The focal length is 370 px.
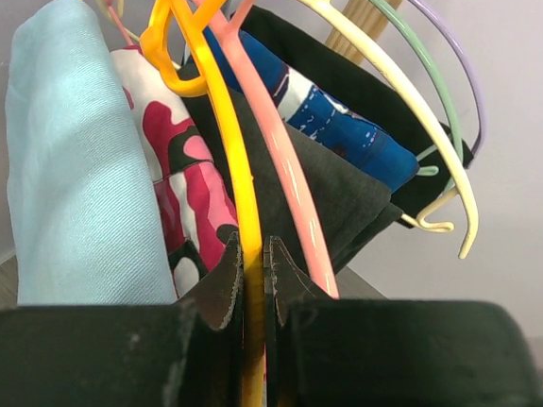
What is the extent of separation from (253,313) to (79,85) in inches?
6.01

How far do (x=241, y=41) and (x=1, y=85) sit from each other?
23.9 centimetres

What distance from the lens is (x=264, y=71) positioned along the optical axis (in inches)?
13.91

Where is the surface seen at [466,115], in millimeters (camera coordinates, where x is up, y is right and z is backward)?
(117, 260, -493)

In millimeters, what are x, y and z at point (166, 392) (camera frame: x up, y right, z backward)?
(-16, -9, -30)

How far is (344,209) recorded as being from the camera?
0.31 meters

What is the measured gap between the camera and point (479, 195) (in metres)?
0.54

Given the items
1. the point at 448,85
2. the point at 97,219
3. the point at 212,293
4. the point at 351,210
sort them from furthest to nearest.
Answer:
1. the point at 448,85
2. the point at 351,210
3. the point at 97,219
4. the point at 212,293

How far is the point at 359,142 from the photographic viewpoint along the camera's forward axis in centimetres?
36.4

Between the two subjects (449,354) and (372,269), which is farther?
(372,269)

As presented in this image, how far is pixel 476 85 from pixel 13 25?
1.395 ft

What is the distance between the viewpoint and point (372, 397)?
0.098 ft

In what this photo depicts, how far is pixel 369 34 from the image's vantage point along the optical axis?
0.41m

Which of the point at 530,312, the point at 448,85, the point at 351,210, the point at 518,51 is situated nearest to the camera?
the point at 351,210

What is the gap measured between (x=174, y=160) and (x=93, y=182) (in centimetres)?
7.5

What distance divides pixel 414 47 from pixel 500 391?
1.036 feet

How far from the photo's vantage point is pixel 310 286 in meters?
0.10

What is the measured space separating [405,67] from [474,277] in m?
0.37

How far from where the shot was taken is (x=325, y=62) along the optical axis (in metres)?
0.38

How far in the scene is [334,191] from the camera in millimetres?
306

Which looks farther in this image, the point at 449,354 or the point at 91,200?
the point at 91,200

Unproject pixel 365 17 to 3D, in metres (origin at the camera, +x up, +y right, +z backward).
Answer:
(0.202, 0.103, -0.399)

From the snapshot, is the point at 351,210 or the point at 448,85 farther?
the point at 448,85
